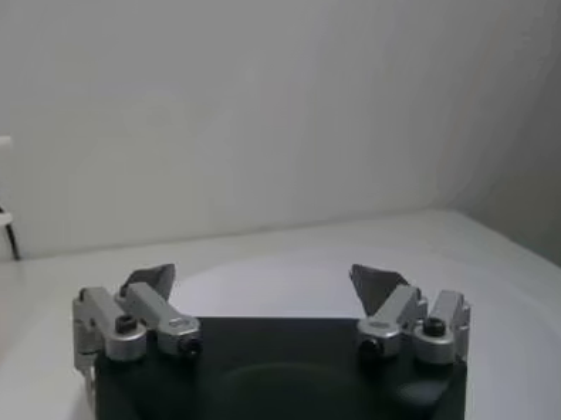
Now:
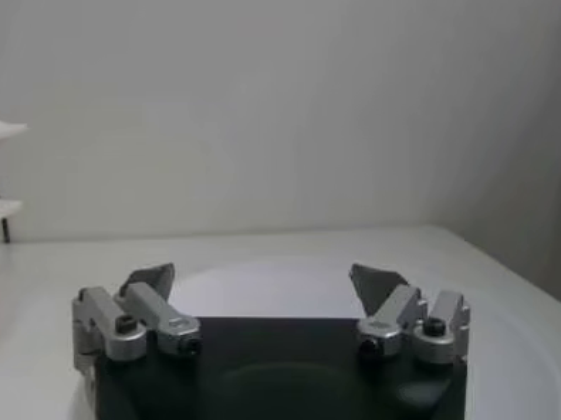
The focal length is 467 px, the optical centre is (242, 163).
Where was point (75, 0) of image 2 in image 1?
[63, 10]
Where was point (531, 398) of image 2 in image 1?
[547, 380]
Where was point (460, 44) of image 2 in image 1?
[458, 21]
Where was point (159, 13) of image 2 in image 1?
[147, 15]
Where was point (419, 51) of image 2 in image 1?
[416, 31]
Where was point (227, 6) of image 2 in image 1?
[215, 2]
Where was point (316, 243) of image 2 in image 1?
[323, 235]
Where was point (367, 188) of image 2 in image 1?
[373, 175]
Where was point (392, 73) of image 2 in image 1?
[389, 56]
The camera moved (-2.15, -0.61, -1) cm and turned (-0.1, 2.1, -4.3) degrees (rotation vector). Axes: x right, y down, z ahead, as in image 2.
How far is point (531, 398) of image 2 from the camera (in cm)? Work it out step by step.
Match in image 1: (547, 380)
Lens distortion: small
With the camera's turn undone = (547, 380) rotated by (0.1, -2.1, 4.3) degrees = (506, 395)
Shift in x = 506 - 531 = -25 px
Pixels from centre = 506 - 242 = 264 px
Depth = (focal length * move right - pixels from centre * move ahead) / shift = (467 * (-2.15) - 264 * (-1)) / (-25) = (-1004.05 - (-264)) / (-25) = -740.05 / (-25) = 29.6 cm
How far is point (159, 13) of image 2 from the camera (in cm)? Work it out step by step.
Match in image 1: (147, 15)
Lens distortion: small
With the camera's turn undone = (147, 15) rotated by (0.1, -2.1, 4.3) degrees = (141, 6)
Shift in x = 141 - 159 = -18 px
Pixels from centre = 141 - 242 = -101 px
Depth = (focal length * move right - pixels from centre * move ahead) / shift = (467 * (-2.15) - (-101) * (-1)) / (-18) = (-1004.05 - 101) / (-18) = -1105.05 / (-18) = 61.4 cm
